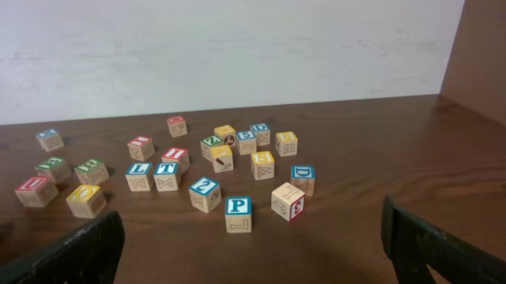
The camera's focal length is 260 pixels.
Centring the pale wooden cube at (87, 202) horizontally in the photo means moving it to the right.
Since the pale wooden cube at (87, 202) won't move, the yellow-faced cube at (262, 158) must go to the left in the image to meet it.
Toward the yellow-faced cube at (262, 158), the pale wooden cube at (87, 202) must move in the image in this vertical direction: up.
